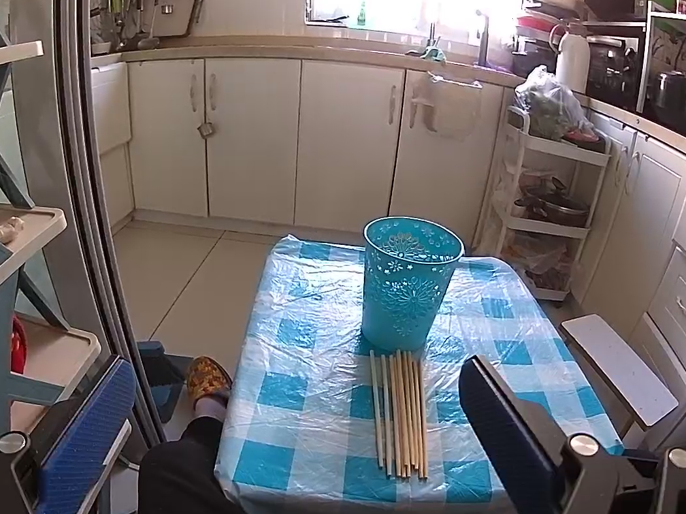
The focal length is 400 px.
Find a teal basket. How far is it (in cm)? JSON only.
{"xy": [411, 273], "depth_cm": 47.0}
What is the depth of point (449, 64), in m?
1.221
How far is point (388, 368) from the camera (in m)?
0.516
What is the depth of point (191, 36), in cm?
176.2
